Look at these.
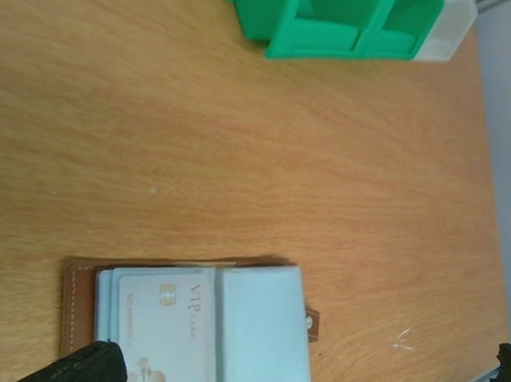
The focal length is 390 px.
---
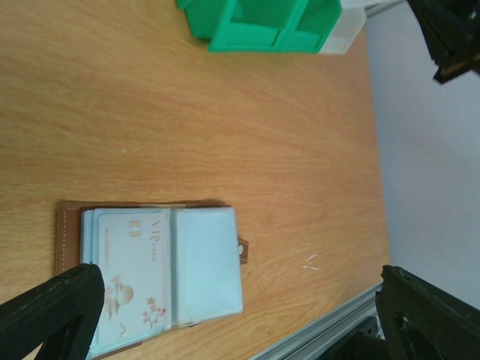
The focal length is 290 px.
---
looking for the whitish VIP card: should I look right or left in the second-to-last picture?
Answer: left
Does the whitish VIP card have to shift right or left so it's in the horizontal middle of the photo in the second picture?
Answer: right
